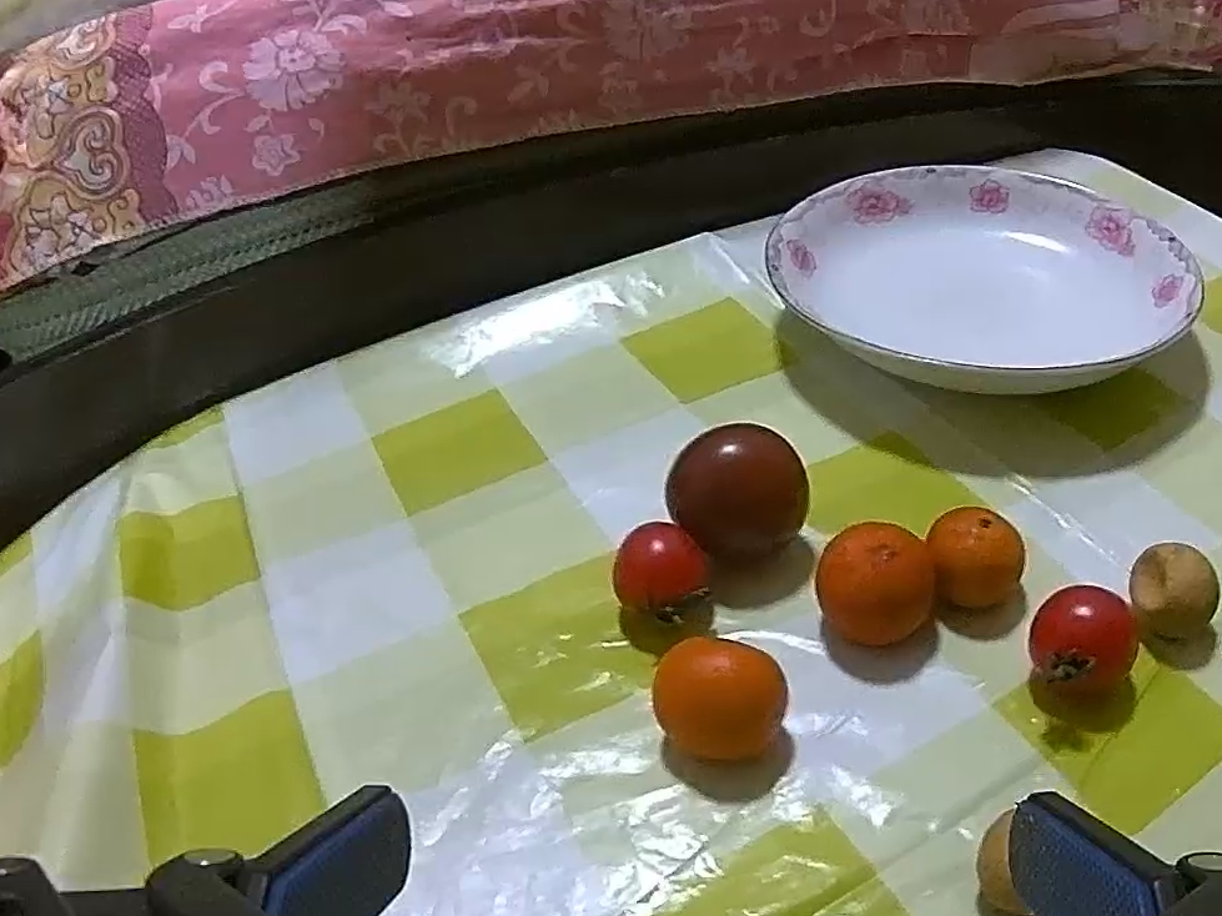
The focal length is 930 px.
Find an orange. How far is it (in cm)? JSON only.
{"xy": [874, 574], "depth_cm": 24.5}
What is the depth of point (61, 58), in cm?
29.3
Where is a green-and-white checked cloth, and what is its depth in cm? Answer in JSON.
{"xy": [346, 579], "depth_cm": 29.2}
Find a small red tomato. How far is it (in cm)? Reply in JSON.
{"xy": [1081, 630], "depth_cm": 22.6}
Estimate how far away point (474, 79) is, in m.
0.36
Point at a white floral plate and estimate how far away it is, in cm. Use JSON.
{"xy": [950, 276], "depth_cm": 38.8}
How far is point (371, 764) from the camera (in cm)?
23.8
